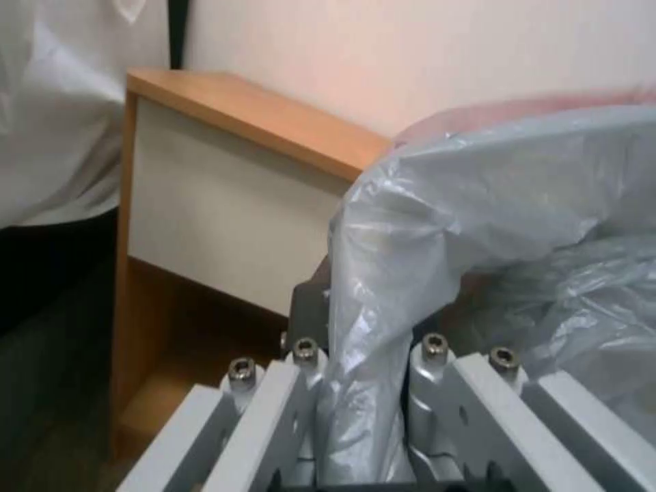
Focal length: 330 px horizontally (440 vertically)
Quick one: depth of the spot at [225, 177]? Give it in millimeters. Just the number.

377

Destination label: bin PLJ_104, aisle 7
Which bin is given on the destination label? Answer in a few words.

Bin PLJ_104

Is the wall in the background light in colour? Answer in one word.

Yes

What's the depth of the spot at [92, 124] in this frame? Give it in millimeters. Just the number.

396

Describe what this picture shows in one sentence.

A gripper is around a bunched, see-through grey plastic sheet or bag, with a wooden cabinet with a pale front panel behind it and pale fabric at the upper left.

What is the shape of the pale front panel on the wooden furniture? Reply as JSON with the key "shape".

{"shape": "rectangle"}

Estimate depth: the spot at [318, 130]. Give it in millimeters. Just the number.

461

